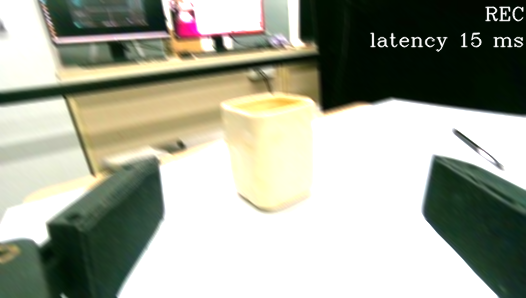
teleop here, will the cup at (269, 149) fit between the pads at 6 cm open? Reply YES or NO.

NO.

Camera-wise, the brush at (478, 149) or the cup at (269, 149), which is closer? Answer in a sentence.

The cup is nearer.

